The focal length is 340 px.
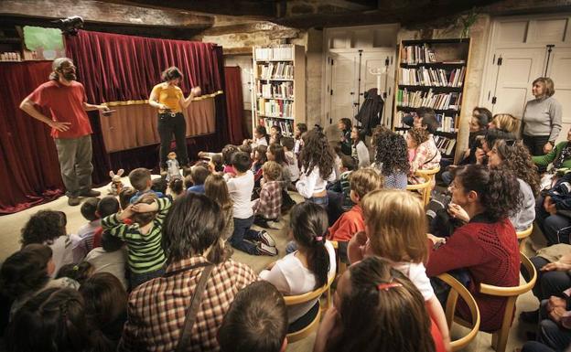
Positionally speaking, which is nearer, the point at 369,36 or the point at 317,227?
the point at 317,227

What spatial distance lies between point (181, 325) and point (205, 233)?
0.32 metres

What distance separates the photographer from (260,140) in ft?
17.4

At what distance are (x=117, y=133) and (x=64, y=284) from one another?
170 inches

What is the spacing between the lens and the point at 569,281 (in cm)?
192

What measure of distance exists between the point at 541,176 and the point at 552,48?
2022mm

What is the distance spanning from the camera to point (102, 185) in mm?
5078

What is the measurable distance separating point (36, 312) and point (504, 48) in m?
5.81

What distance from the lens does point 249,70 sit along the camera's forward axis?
739 centimetres

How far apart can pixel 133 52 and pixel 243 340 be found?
18.0 ft

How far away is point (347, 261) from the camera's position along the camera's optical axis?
2266mm

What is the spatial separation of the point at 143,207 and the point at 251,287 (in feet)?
3.89

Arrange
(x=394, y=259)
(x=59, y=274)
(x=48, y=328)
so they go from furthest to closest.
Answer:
(x=59, y=274) → (x=394, y=259) → (x=48, y=328)

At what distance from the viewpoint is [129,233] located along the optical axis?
2.01 metres

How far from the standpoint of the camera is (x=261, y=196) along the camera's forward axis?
3400 millimetres

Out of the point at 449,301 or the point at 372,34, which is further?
the point at 372,34

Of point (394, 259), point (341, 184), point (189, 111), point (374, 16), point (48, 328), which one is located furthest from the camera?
point (189, 111)

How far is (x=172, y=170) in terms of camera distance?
4914 millimetres

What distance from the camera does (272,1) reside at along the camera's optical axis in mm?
5316

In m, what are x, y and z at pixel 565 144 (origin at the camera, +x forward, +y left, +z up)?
(3.68, -3.02, 0.35)

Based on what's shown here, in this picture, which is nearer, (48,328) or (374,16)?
(48,328)

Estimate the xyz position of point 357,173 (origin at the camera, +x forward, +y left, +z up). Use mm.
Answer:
(2340, -494, 19)

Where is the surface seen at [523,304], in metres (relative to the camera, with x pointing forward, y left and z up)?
(2.44, -1.71, -0.92)
